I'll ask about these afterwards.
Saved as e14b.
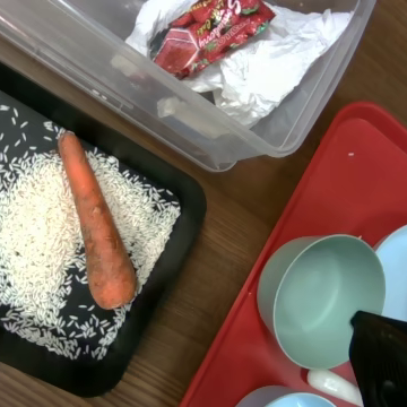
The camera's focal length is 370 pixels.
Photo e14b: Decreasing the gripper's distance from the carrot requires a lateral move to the left.
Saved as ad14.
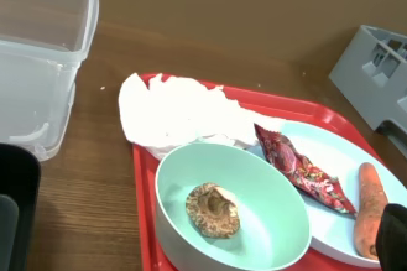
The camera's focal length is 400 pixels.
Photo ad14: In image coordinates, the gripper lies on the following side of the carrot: left.
